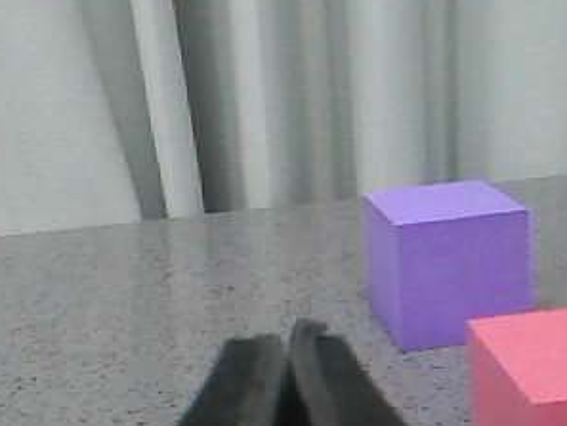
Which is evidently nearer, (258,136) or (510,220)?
(510,220)

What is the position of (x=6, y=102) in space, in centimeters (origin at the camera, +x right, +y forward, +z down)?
(-19.0, 64.2, -7.6)

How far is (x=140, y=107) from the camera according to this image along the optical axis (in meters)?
0.67

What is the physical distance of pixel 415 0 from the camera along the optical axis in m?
0.66

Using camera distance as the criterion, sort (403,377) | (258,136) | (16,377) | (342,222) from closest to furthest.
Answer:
(403,377) → (16,377) → (342,222) → (258,136)

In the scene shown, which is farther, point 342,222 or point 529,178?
point 529,178

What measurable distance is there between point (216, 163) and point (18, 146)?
0.469 ft

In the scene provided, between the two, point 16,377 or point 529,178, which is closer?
point 16,377

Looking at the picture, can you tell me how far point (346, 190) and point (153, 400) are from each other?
0.36 m

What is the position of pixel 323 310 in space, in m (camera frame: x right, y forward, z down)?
(0.021, 0.481, 0.050)

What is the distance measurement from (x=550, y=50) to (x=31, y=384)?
0.44 metres

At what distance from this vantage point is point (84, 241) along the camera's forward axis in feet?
2.09

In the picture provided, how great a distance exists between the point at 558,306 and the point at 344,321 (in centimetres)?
10.5

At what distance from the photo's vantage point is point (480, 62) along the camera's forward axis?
0.69 metres

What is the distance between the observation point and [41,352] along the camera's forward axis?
45.8cm

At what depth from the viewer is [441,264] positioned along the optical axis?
0.41m

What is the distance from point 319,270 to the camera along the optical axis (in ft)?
1.77

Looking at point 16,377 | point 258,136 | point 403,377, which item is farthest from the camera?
point 258,136

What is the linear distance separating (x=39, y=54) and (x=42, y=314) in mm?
209

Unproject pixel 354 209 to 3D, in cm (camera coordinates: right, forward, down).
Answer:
(5.0, 65.9, -0.3)

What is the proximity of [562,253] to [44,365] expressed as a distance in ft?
0.95

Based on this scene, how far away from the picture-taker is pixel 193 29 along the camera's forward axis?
2.198ft

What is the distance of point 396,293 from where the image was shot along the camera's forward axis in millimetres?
422
